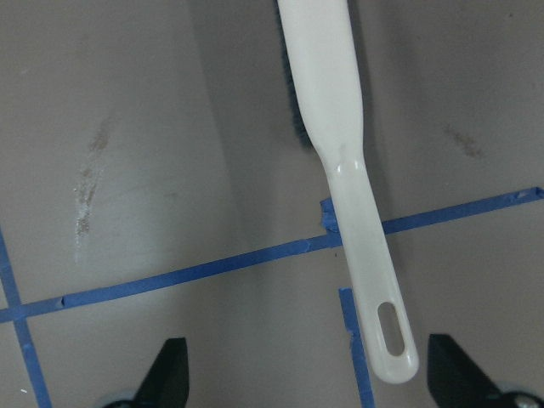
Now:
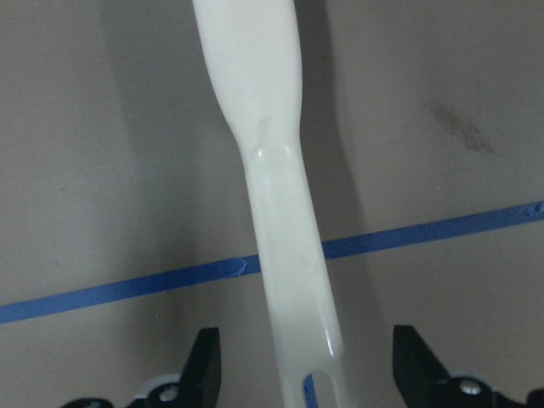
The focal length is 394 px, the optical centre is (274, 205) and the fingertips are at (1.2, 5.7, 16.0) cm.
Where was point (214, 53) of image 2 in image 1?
[307, 100]
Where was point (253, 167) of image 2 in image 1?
[335, 177]
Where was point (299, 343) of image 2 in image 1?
[372, 287]
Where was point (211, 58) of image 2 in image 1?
[304, 103]
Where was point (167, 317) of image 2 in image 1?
[251, 286]
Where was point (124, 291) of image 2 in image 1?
[215, 269]
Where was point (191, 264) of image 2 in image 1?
[269, 246]
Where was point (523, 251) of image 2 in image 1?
[507, 227]
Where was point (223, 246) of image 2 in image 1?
[293, 232]
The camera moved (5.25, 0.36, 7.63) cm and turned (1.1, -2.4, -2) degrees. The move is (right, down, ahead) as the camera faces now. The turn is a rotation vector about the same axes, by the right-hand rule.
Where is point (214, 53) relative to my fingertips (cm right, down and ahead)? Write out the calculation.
Match in image 1: (307, 100)
Lens distortion: small
Without the rotation = (307, 100) rotated by (-1.1, 2.4, 2) degrees = (327, 109)
Shift in x = 327 - 214 = 113 px
Pixels from centre = 327 - 274 = 53 px
Depth = (focal length · move right - pixels from centre · move ahead) / shift = (394 · 5.25 - 53 · 7.63) / 113 = (2068.5 - 404.39) / 113 = 1664.11 / 113 = 14.7 cm
Right of the camera = (x - centre x) · depth / focal length = (214 - 274) · 14.7 / 394 = -2.2 cm
Down from the camera = (y - centre y) · depth / focal length = (53 - 205) · 14.7 / 394 = -5.7 cm
From the fingertips = (right, down, depth) - fingertips = (-2.2, -5.7, 14.7) - (1.2, 5.7, 16.0) = (-3.4, -11.4, -1.3) cm
Between the fingers? no
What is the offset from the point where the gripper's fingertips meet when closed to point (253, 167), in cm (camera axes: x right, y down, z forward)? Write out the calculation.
Match in image 1: (335, 177)
Lens distortion: small
Without the rotation = (335, 177) rotated by (-1.1, 2.4, 2) degrees = (353, 187)
Shift in x = 353 - 253 = 100 px
Pixels from centre = 353 - 274 = 79 px
Depth = (focal length · move right - pixels from centre · move ahead) / shift = (394 · 5.25 - 79 · 7.63) / 100 = (2068.5 - 602.77) / 100 = 1465.73 / 100 = 14.7 cm
Right of the camera = (x - centre x) · depth / focal length = (253 - 274) · 14.7 / 394 = -0.8 cm
Down from the camera = (y - centre y) · depth / focal length = (167 - 205) · 14.7 / 394 = -1.4 cm
From the fingertips = (right, down, depth) - fingertips = (-0.8, -1.4, 14.7) - (1.2, 5.7, 16.0) = (-2.0, -7.1, -1.3) cm
Between the fingers? no
